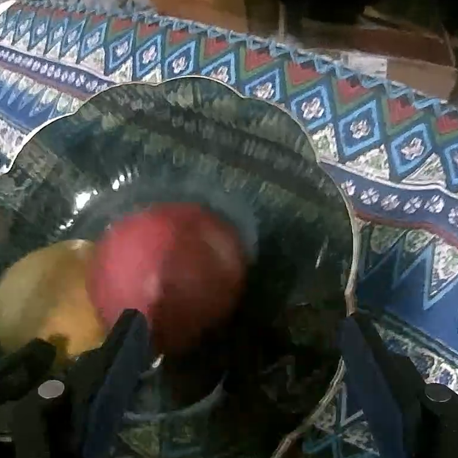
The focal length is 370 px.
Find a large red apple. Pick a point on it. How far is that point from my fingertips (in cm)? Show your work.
Where the fingertips would meet: pixel (245, 327), depth ≈ 12.9 cm
Large red apple: pixel (169, 261), depth ≈ 15.9 cm
Ahead = object depth - fingertip depth = 15.9 - 12.9 = 3.0 cm
Right of the fingertips ≈ -3.3 cm
Down from the fingertips ≈ -2.1 cm
Total distance = √(ahead² + right² + down²) = √(3.0² + (-3.3)² + (-2.1)²) = 4.9 cm
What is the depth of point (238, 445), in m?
0.165
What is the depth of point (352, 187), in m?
0.214
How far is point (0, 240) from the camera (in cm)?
22.8
